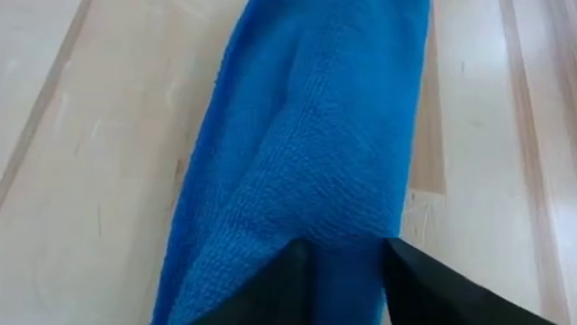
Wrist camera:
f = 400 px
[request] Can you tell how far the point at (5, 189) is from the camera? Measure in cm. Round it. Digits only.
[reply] 14
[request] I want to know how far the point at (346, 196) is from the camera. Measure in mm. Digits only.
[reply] 101
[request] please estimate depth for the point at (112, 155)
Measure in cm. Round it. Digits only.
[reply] 15
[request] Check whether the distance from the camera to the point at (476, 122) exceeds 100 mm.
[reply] Yes.
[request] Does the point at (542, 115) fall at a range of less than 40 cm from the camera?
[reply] Yes.
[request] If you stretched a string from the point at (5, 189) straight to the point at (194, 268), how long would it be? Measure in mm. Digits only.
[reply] 90
